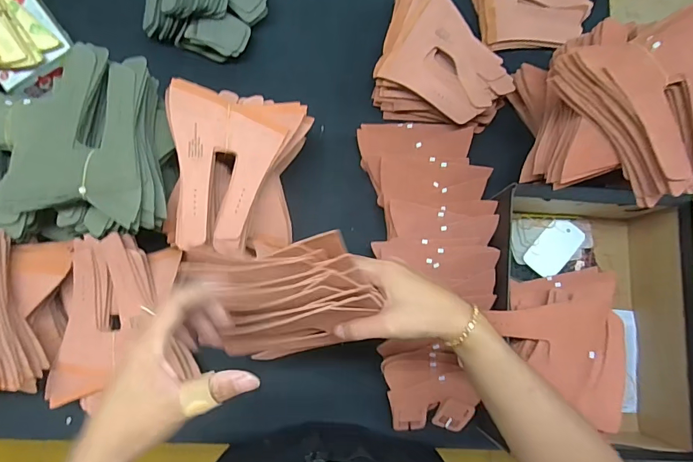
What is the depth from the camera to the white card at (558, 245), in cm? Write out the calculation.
Edge pixels: (574, 224), (534, 272)
Real size across the view ≈ 9.4 cm
Size in the image = √((574 - 534)² + (272 - 224)²) = 62 px
Focal length ≈ 420 px
Distance from the camera = focal length · real size / size in the image = 420 · 9.4 / 62 = 63.7 cm
